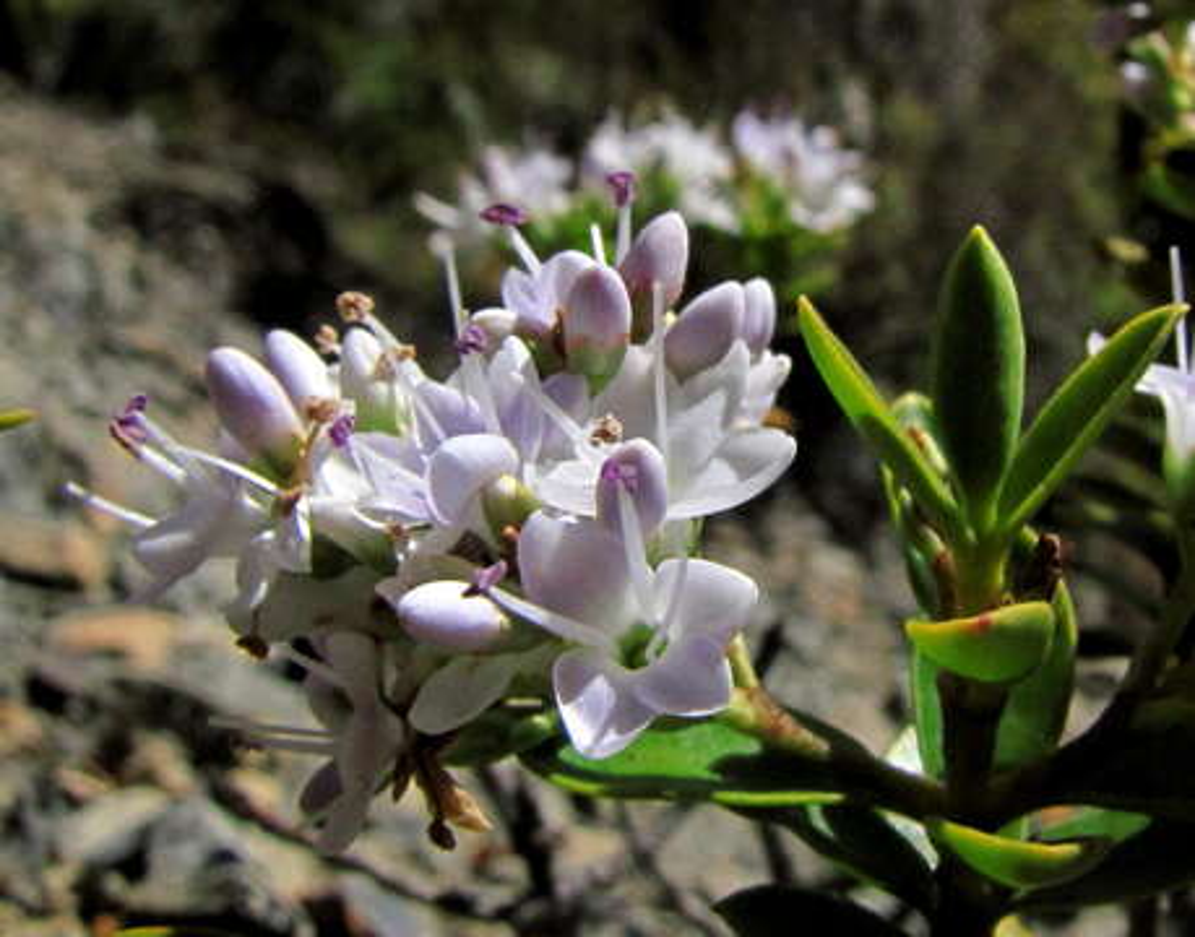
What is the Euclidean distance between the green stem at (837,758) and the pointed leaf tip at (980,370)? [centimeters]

2cm

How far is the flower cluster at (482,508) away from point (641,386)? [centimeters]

1cm

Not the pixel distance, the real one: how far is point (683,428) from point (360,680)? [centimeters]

2cm

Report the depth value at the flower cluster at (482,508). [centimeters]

9cm

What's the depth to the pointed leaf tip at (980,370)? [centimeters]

10cm

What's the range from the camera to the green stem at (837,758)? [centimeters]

10cm

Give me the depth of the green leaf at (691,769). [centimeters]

10cm

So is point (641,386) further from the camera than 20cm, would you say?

no

